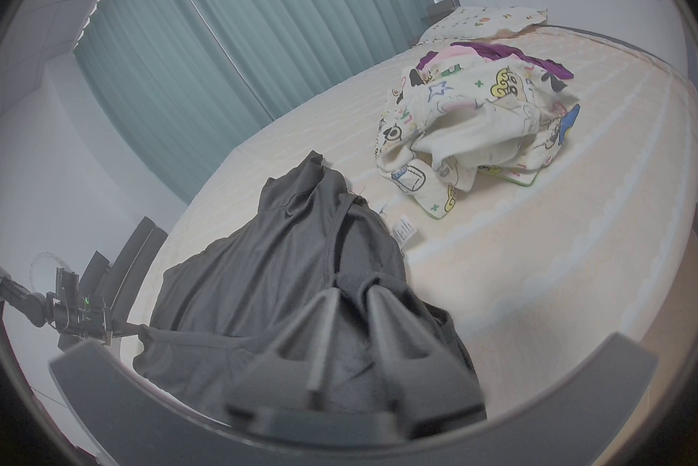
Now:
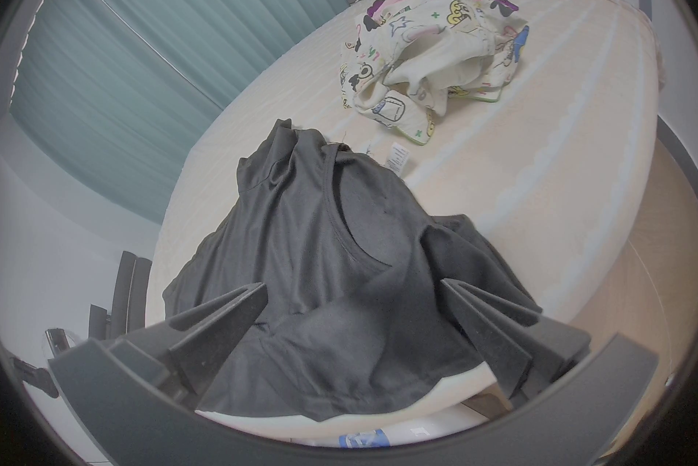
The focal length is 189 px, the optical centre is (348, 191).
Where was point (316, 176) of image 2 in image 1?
[326, 222]
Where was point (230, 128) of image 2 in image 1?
[272, 141]
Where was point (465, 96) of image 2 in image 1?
[497, 174]
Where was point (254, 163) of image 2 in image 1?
[279, 187]
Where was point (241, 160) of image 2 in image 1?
[269, 179]
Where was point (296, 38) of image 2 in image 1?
[355, 69]
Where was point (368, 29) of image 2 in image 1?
[412, 84]
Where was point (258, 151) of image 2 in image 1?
[286, 177]
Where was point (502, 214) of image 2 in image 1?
[493, 321]
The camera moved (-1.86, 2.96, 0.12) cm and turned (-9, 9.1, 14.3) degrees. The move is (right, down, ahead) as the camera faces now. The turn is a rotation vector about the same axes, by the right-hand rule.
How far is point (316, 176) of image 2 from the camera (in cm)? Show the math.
Match in image 1: (326, 222)
Lens distortion: small
Corrected for the turn = (326, 222) rotated by (9, -9.1, -14.3) degrees = (300, 201)
Shift in y = 201 - 176 = 25 px
Pixels from centre = 201 - 191 = 10 px
Depth = (focal length * move down - pixels from centre * move ahead) / shift = (189 * 2.96 - 10 * 0.12) / 25 = (559.44 - 1.2) / 25 = 558.24 / 25 = 22.3 cm
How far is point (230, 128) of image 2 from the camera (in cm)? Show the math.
Match in image 1: (272, 141)
Lens distortion: too large to triangulate
Estimated depth ~ 65.9 cm
